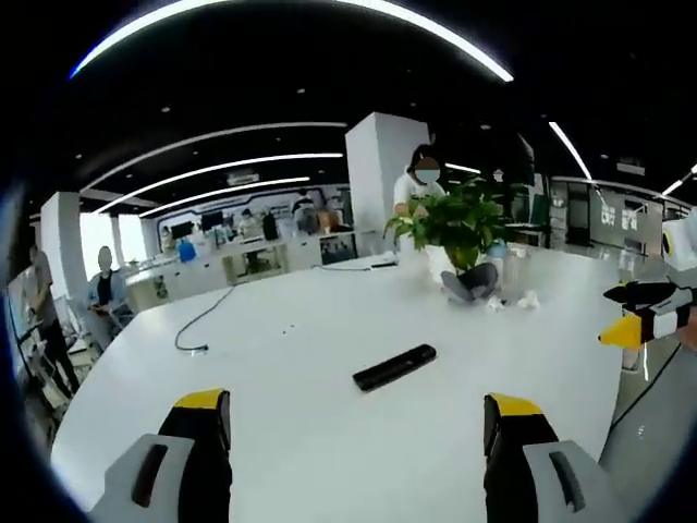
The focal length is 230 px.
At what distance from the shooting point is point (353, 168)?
10.763ft

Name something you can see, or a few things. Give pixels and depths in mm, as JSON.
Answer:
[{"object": "remote control", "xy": [393, 367], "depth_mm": 348}, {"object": "potted plant", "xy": [461, 233], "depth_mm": 585}, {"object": "table", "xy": [327, 316], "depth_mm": 577}, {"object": "white counter", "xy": [327, 437], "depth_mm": 238}]

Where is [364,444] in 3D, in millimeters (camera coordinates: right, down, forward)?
(5, 198, 226)

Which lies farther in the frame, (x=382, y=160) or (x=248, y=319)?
(x=382, y=160)

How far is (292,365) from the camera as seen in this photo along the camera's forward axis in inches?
15.34

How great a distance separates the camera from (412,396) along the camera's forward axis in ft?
0.970

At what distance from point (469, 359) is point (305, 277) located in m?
0.750

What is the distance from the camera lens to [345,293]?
72.2cm

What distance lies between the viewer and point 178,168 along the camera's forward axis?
290.3 centimetres

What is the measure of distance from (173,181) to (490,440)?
5331 millimetres

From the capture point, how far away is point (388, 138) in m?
2.623

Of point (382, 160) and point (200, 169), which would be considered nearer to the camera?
point (382, 160)

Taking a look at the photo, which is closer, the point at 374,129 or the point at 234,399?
the point at 234,399

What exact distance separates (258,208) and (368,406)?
4.380m

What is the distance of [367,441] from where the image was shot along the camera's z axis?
22.8 centimetres

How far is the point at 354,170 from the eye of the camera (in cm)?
325.3

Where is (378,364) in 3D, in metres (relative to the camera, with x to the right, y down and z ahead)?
(0.031, 0.140, 0.360)

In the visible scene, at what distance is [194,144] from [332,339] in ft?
12.856
